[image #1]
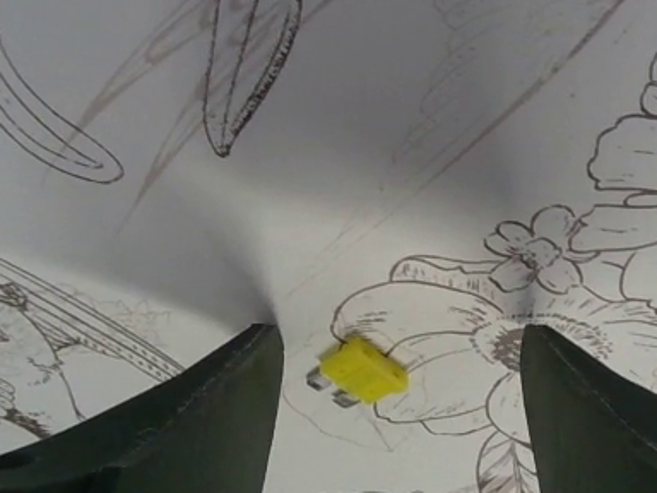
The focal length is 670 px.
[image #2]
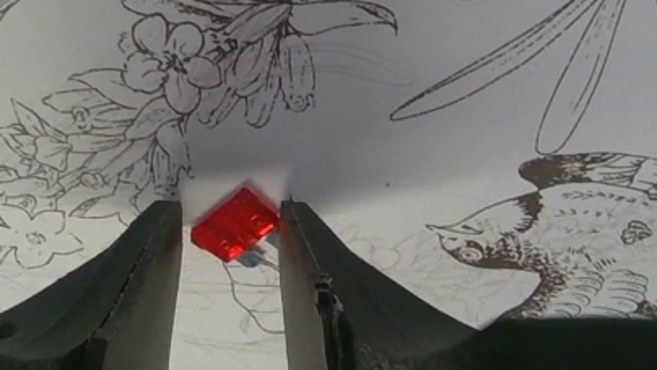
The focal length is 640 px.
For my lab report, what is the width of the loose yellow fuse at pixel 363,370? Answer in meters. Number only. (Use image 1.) 0.02
